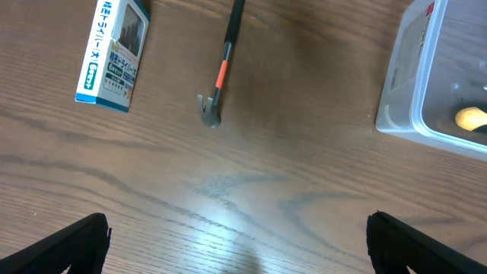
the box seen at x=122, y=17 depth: 10.3 inches
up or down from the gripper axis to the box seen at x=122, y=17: up
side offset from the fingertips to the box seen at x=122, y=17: 5.1 inches to the left
